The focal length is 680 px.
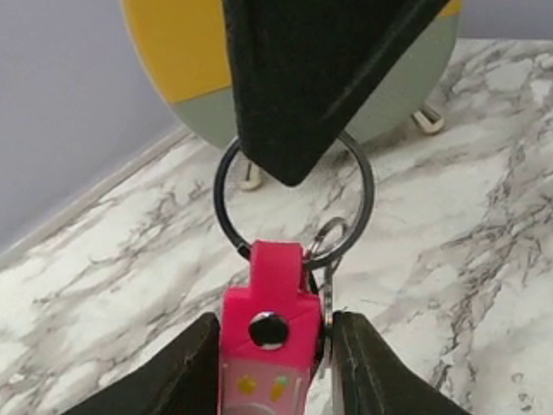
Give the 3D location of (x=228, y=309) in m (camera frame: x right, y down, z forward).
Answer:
(-0.010, 0.020, 0.134)

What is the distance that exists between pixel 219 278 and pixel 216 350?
340mm

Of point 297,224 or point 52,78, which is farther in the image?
point 52,78

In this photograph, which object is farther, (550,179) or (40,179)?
(40,179)

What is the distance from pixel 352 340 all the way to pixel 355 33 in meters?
0.052

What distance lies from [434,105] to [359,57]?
0.489 m

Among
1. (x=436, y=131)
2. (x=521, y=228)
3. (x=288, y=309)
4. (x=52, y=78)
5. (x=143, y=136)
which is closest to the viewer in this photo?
(x=288, y=309)

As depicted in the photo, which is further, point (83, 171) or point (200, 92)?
point (83, 171)

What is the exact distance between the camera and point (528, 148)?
480 millimetres

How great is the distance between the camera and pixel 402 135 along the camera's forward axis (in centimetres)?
55.4

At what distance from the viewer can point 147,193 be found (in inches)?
24.05

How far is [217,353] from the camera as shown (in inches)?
5.15

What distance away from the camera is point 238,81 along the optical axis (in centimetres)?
11.2

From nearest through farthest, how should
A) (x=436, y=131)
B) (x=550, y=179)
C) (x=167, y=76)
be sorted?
(x=550, y=179)
(x=167, y=76)
(x=436, y=131)

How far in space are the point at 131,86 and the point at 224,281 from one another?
12.10 inches

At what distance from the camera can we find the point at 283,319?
0.439 feet

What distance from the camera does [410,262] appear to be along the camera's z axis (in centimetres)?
41.7

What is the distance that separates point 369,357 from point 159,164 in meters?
0.566

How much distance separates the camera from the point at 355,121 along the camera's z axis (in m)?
0.510

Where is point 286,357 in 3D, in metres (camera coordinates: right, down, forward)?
(0.002, 0.030, 0.135)

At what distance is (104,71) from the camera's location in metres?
0.669

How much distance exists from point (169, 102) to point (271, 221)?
11.4 cm

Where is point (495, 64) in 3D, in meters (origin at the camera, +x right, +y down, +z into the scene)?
(0.198, -0.129, 0.608)
